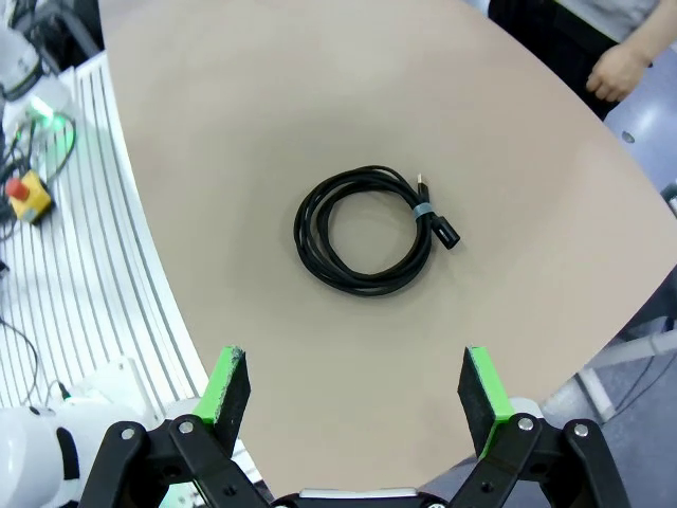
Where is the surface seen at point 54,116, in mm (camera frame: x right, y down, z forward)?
(-672, -342, 673)

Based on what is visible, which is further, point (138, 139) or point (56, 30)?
point (56, 30)

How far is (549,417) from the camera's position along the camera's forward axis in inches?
42.59

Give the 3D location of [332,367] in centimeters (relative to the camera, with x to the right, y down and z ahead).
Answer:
(-0.7, 9.8, 34.7)

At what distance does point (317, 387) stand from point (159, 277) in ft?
1.11

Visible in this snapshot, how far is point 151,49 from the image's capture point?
53.3cm

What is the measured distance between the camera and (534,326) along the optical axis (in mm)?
348

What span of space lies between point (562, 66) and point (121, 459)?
0.94 meters

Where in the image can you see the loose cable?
(310, 232)

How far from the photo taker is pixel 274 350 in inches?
13.97

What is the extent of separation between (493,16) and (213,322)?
36.69 inches

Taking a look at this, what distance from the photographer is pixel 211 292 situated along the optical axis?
1.237ft

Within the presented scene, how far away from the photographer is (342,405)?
0.34m

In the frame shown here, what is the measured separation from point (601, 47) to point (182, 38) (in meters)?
0.79

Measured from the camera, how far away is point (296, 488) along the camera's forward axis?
31.0 centimetres

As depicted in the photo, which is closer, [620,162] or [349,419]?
[349,419]

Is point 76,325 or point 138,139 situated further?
point 76,325

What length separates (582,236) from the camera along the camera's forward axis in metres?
0.38
